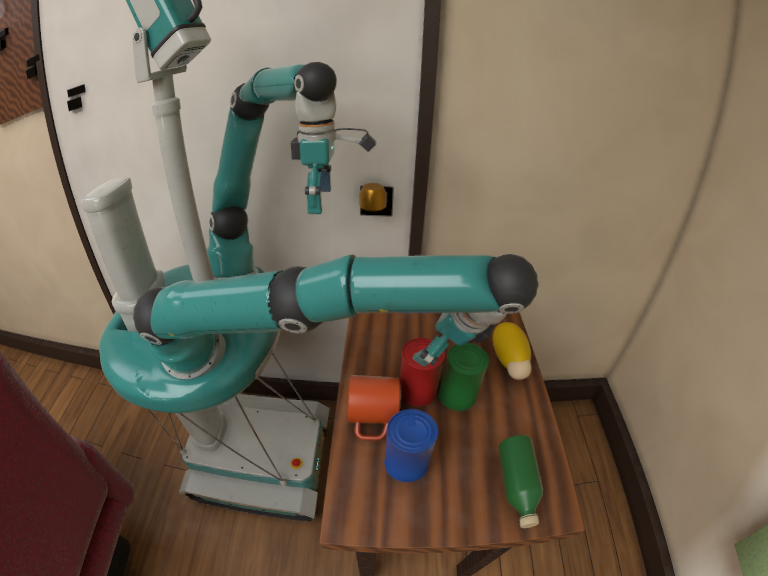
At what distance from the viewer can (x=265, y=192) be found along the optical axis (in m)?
1.097

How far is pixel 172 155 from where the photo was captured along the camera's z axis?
61.1cm

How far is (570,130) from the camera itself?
3.167ft

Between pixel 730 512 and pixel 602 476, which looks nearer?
pixel 730 512

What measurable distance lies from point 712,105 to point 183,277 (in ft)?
6.139

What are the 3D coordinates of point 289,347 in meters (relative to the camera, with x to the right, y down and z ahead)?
(-0.397, 0.250, 1.513)

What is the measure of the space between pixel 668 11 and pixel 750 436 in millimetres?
1353

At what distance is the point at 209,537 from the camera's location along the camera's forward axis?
3.624 ft

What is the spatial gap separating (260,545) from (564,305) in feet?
4.989

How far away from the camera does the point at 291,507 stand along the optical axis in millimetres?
1125

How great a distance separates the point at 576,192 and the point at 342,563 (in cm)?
153.7

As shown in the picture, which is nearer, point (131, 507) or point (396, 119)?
point (396, 119)

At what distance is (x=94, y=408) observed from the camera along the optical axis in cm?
149.0

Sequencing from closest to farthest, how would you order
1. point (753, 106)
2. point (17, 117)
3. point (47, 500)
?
point (47, 500) < point (753, 106) < point (17, 117)

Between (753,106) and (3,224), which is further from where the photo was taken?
(3,224)

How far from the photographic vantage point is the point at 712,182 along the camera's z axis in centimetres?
93.4

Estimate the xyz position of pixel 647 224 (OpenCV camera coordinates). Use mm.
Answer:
(988, -238, 1135)

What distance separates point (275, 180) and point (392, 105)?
0.419m

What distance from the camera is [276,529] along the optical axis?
1175 millimetres

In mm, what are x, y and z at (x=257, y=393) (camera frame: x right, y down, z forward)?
(-620, 517, 1697)

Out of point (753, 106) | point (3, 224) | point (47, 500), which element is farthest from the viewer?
point (3, 224)

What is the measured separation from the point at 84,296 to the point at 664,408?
2703 millimetres

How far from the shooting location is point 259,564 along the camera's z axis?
1050 mm
